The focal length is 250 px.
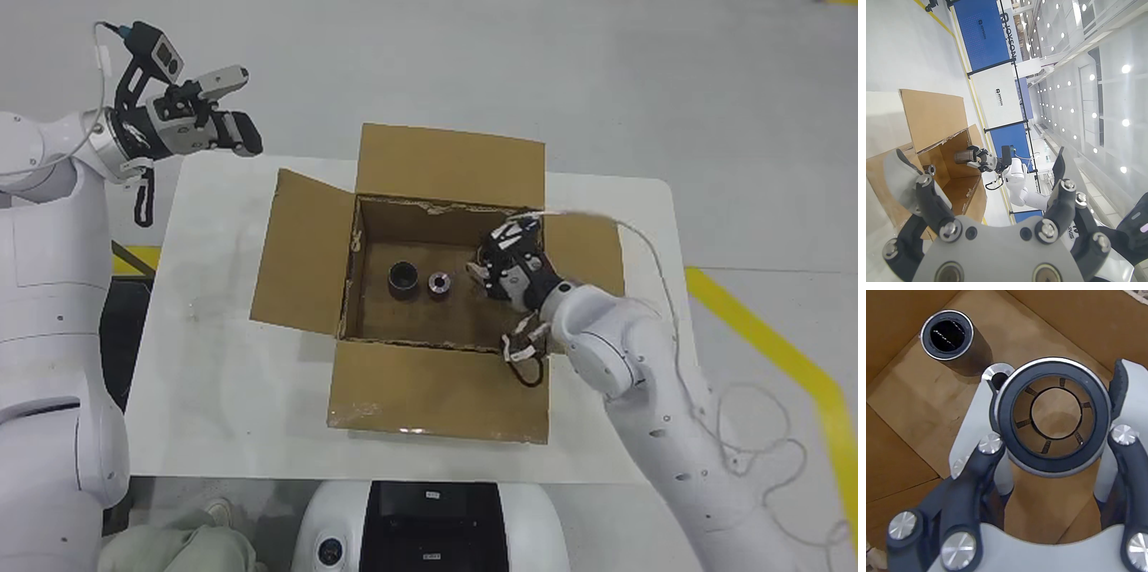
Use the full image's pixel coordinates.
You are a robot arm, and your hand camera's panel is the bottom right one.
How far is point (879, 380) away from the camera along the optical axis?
325mm

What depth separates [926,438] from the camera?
31.0 centimetres

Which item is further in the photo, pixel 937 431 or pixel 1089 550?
pixel 937 431

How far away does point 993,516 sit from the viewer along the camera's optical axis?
3.42 inches

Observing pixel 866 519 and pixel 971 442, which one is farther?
pixel 866 519

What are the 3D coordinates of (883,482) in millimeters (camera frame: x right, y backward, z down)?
(-98, -233, 40)

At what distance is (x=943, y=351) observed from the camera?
10.09 inches

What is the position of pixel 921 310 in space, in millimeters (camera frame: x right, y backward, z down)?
(-103, -293, -140)

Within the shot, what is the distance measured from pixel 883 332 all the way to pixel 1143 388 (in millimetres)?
285

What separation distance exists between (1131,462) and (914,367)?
0.985ft

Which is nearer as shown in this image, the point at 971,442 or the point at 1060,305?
the point at 971,442

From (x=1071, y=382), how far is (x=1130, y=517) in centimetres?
5.9

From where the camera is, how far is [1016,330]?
0.954 ft

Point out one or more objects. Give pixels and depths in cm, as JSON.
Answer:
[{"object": "sleeve", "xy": [1053, 456], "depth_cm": 10.1}, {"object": "dark metal tube", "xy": [1008, 423], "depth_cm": 10.3}]

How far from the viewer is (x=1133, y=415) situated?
0.264 ft

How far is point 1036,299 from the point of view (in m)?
0.25

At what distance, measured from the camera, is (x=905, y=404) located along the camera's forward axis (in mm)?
317

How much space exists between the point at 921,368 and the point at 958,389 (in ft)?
0.18
